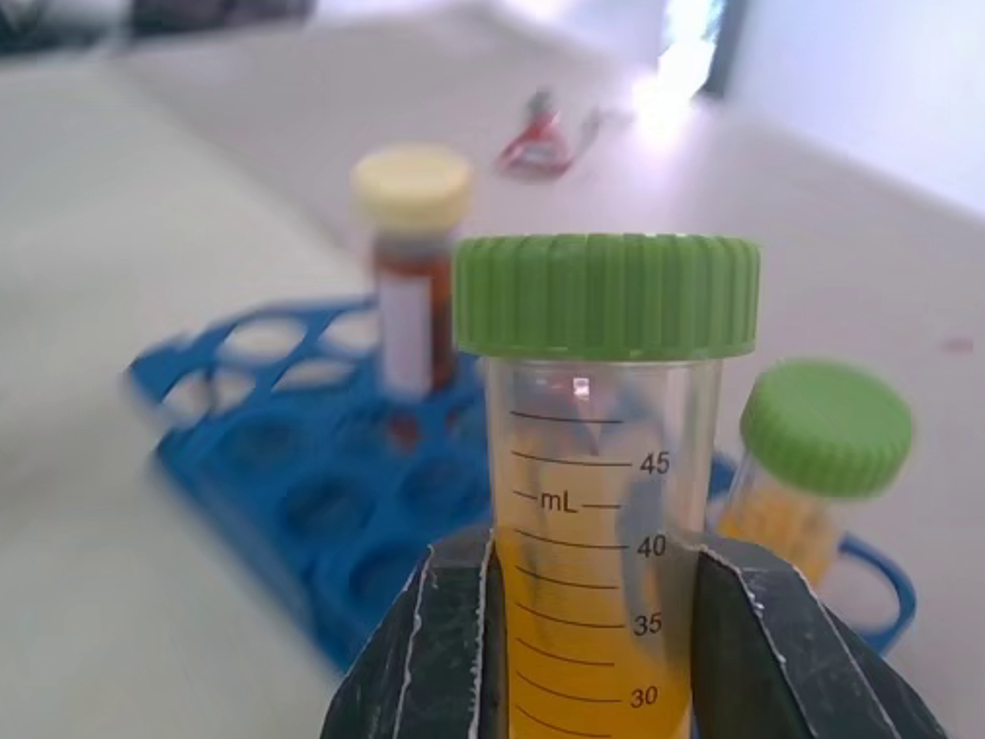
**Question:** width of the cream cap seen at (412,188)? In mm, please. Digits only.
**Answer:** 34

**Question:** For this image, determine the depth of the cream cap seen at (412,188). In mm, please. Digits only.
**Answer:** 221

